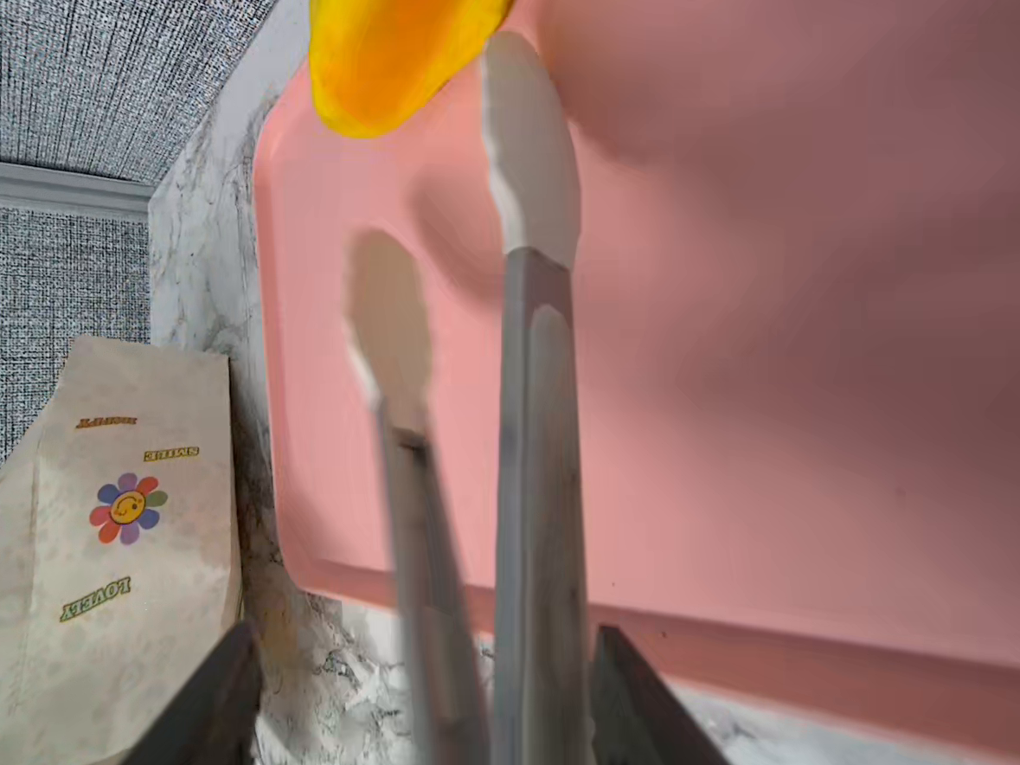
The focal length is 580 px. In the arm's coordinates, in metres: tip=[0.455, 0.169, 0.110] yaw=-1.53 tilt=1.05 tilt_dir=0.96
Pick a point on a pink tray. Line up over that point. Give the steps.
Pink tray: at (911, 59)
Where the gripper would land: (716, 556)
Gap right in the picture: about 0.047 m
Gap up in the picture: about 0.102 m
Picture right, in the arm's axes = (cos(yaw), sin(yaw)) = (cos(-1.53), sin(-1.53)) = (0.041, -0.999)
Picture up, in the arm's axes = (-sin(yaw), cos(yaw)) = (0.999, 0.041)
Move = gap right * picture right + gap up * picture up = 0.047 * (0.041, -0.999) + 0.102 * (0.999, 0.041) = (0.104, -0.043) m
Target = tip + move = (0.455, 0.169) + (0.104, -0.043) = (0.559, 0.126) m
Distance to move = sqrt(0.104^2 + (-0.043)^2) = 0.113 m
Lined up already (within 0.02 m)? 0.113 >= 0.02, so no
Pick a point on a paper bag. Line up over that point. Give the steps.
Paper bag: at (63, 614)
Where the gripper would land: (716, 556)
Gap right in the picture: about -0.275 m
Gap up in the picture: about -0.067 m
Picture right, in the arm's axes = (cos(yaw), sin(yaw)) = (cos(-1.53), sin(-1.53)) = (0.041, -0.999)
Picture up, in the arm's axes = (-sin(yaw), cos(yaw)) = (0.999, 0.041)
Move = gap right * picture right + gap up * picture up = -0.275 * (0.041, -0.999) + (-0.067) * (0.999, 0.041) = (-0.078, 0.272) m
Target = tip + move = (0.455, 0.169) + (-0.078, 0.272) = (0.377, 0.441) m
Distance to move = sqrt((-0.078)^2 + 0.272^2) = 0.283 m
Lined up already (within 0.02 m)? 0.283 >= 0.02, so no
